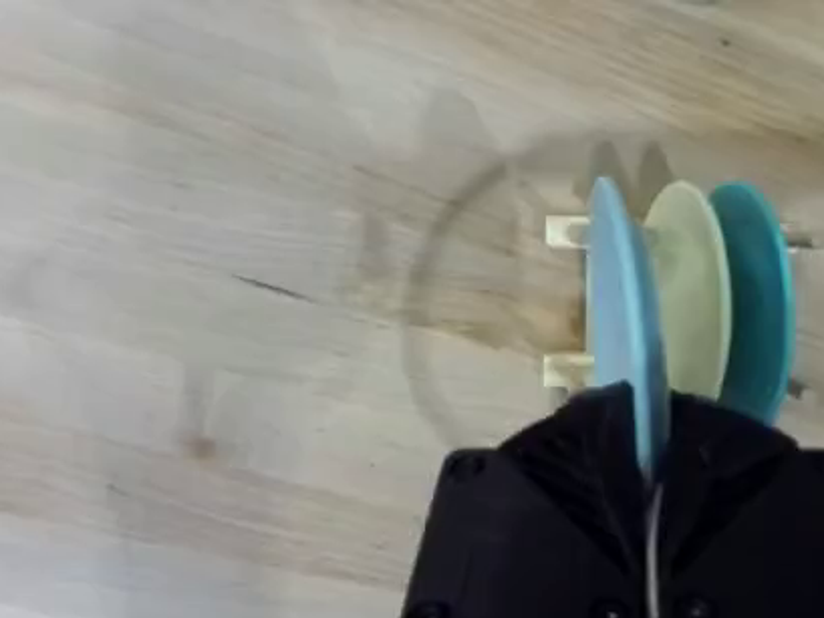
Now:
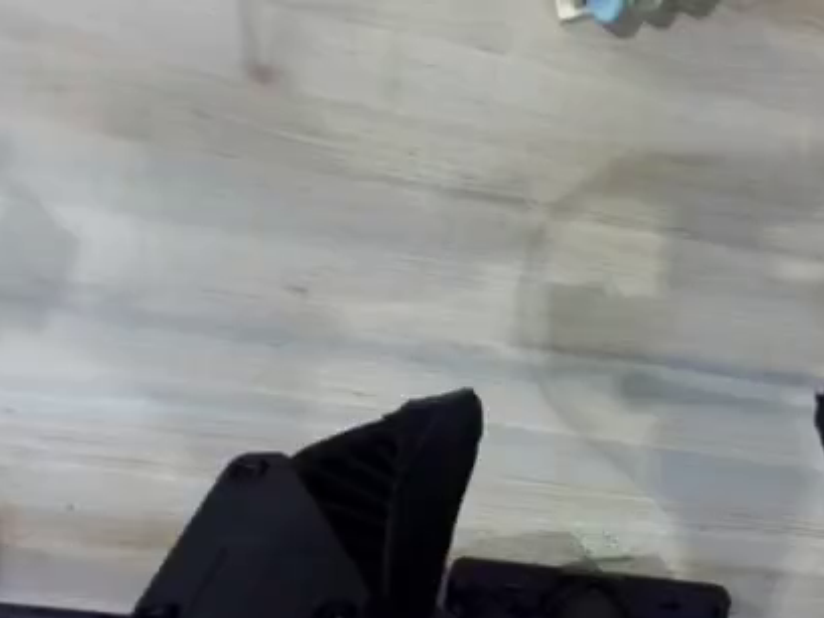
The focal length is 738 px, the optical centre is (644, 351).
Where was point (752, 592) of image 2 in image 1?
out of view
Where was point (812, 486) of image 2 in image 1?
out of view
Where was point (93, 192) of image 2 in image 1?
out of view
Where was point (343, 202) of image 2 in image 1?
[287, 599]
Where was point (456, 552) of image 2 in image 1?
out of view
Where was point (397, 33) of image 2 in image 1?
[381, 412]
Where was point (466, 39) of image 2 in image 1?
[465, 424]
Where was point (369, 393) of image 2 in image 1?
out of view
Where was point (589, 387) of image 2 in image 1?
out of view
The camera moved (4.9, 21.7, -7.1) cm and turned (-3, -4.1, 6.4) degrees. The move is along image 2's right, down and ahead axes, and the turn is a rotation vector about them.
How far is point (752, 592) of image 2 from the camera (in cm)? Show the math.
In image 1: out of view, so can't triangulate
Depth ~ 54.4 cm
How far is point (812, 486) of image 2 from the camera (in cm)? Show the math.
In image 1: out of view, so can't triangulate
Depth ~ 53.3 cm
